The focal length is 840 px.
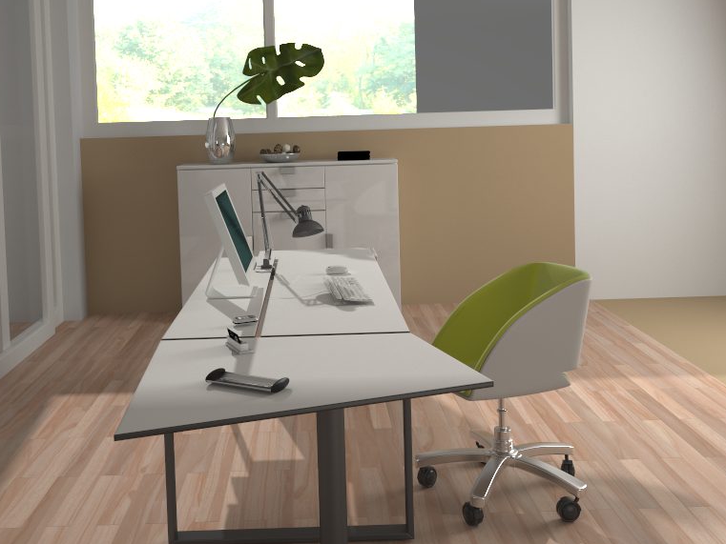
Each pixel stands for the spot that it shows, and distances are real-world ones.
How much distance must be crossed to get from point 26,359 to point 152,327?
95cm

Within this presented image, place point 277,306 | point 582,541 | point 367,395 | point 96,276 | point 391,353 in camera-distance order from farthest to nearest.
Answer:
1. point 96,276
2. point 277,306
3. point 582,541
4. point 391,353
5. point 367,395

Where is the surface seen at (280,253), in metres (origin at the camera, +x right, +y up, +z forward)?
(-0.44, 0.10, 4.49)

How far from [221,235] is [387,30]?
3443 mm

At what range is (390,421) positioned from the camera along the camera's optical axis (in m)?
3.96

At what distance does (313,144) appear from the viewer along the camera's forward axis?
19.9ft

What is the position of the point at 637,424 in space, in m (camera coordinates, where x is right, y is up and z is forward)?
(1.20, -0.66, 3.90)

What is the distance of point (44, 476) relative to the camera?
134 inches

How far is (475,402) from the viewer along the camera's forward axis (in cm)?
420

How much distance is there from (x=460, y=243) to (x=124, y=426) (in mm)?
4535

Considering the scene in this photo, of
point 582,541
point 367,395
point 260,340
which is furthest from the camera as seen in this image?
point 582,541

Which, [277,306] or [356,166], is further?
[356,166]

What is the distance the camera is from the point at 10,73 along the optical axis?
4.80m

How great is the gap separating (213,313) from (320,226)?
28.0 inches

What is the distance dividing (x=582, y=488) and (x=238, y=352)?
1.29 metres

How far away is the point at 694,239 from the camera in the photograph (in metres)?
6.38

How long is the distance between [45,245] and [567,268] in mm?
3622

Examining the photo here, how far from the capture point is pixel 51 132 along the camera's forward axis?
567cm

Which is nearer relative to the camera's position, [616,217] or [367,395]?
[367,395]

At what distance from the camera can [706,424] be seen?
3894 millimetres

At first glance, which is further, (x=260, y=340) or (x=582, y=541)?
(x=582, y=541)

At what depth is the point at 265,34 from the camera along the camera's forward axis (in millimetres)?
5996

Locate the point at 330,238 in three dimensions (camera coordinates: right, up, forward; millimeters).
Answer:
(-224, 231, 5792)
